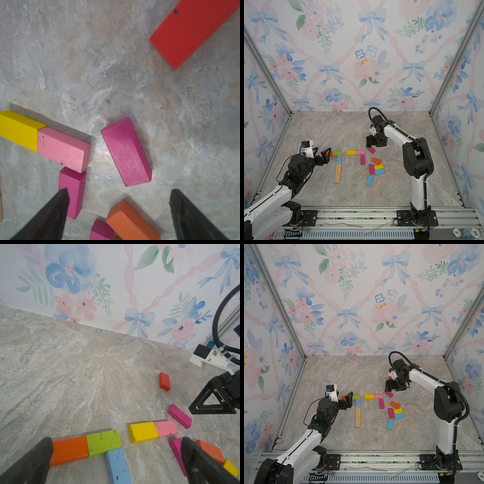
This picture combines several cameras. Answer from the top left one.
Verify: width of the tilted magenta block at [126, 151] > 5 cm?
Nope.

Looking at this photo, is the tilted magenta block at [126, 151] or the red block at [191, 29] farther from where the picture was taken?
The tilted magenta block sits farther back.

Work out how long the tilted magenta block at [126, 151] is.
About 6.2 cm.

